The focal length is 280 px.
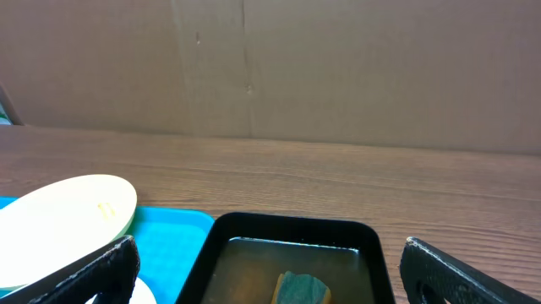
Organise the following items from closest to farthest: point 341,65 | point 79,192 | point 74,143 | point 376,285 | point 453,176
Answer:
point 376,285 < point 79,192 < point 453,176 < point 341,65 < point 74,143

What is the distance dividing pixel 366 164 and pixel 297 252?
10.19 inches

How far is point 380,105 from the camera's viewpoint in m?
0.55

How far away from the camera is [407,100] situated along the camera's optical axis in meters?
0.54

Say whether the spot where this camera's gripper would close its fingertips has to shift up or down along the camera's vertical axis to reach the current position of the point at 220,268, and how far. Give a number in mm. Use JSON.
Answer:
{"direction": "down", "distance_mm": 99}

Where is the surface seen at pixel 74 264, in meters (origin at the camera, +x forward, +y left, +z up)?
(0.071, 0.050, -0.030)

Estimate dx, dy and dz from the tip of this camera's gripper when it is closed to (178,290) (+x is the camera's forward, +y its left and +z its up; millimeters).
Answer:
(192, 94, -113)

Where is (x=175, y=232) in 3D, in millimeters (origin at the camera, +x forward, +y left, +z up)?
(364, 123, -109)

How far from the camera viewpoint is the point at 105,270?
0.251ft

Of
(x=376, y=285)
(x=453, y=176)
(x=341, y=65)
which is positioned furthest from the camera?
(x=341, y=65)

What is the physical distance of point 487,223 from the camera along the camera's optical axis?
36.3 centimetres

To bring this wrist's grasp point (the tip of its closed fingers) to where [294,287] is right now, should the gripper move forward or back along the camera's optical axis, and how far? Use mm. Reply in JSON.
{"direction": "forward", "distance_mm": 175}

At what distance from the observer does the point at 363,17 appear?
19.07 inches

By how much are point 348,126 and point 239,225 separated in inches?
13.75

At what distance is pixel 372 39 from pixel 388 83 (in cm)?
8.9

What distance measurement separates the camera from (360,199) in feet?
1.37

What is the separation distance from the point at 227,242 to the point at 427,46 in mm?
473

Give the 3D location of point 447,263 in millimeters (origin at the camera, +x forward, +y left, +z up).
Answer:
(72, -48, -30)

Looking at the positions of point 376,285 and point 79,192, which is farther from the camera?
point 79,192

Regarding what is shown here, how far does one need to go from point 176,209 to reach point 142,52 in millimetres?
388

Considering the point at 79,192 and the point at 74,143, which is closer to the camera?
the point at 79,192

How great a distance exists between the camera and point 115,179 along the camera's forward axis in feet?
1.34

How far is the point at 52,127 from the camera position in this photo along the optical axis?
74.6cm

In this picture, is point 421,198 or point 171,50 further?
point 171,50

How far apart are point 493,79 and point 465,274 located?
57.2 cm

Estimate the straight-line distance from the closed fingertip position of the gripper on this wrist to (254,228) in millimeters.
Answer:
257

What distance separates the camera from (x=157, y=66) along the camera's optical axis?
0.61 metres
